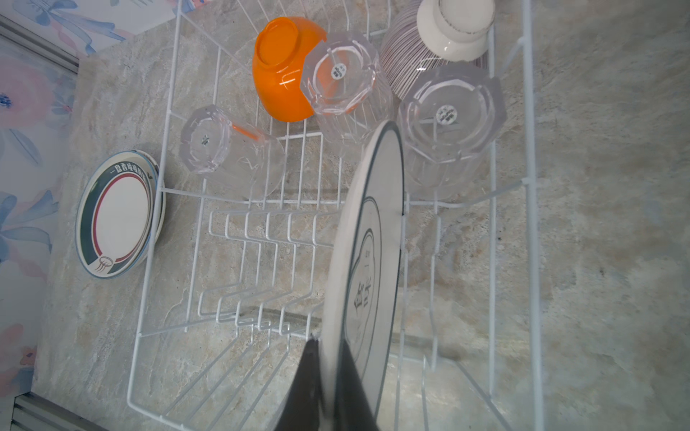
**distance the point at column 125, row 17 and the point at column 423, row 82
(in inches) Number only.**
25.6

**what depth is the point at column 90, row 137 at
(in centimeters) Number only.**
52.9

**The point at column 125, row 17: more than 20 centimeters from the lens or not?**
Yes.

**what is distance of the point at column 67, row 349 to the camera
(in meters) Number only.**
0.474

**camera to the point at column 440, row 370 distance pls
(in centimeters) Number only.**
24.4

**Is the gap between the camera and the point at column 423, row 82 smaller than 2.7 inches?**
No.

